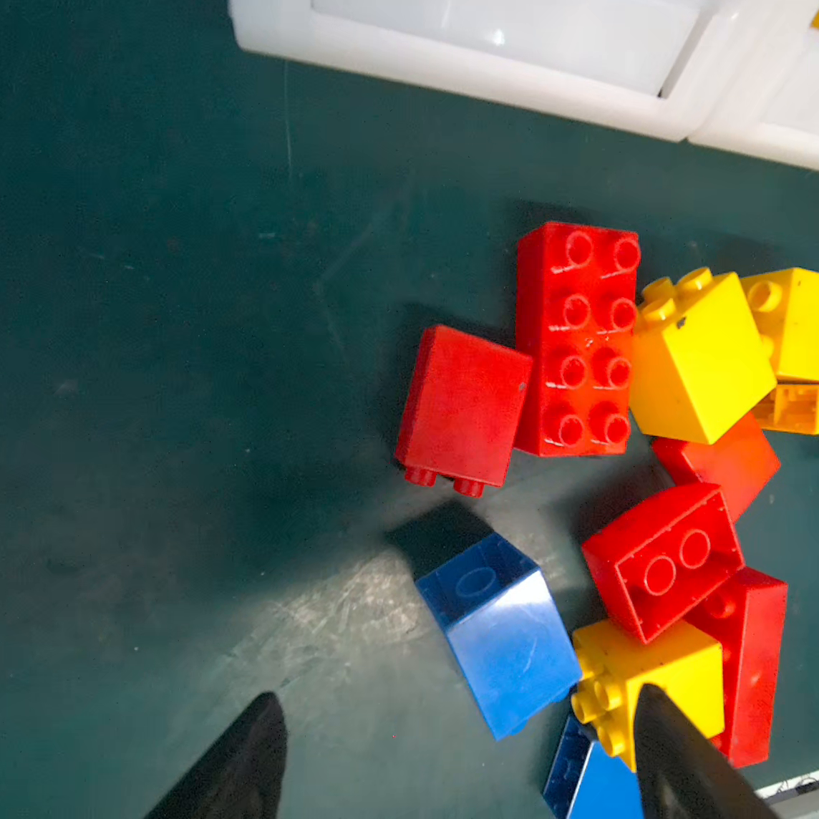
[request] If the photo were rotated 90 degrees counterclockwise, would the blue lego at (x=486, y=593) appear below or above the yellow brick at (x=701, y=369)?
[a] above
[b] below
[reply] [b] below
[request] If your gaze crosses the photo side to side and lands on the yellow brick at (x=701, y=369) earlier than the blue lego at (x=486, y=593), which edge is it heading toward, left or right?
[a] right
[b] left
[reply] [b] left
